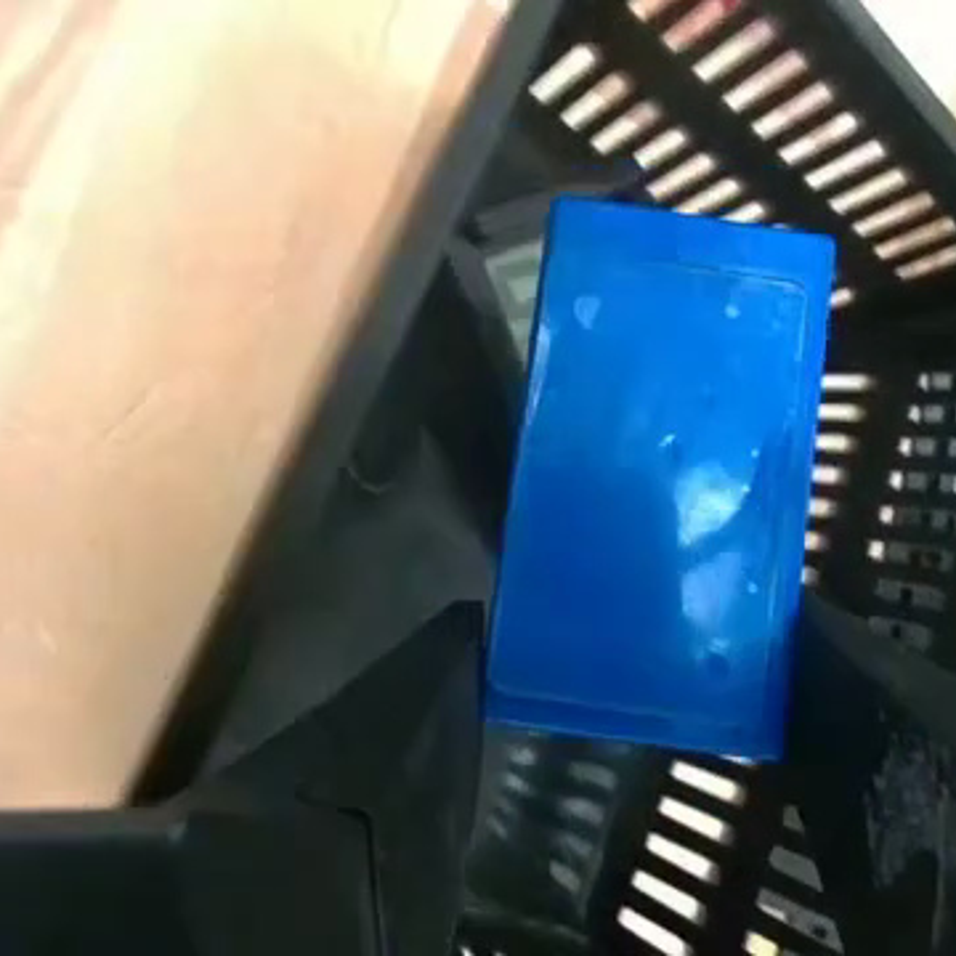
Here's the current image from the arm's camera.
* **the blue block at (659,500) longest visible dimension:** 0.063 m
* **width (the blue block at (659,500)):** 0.034 m
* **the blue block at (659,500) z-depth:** 0.100 m
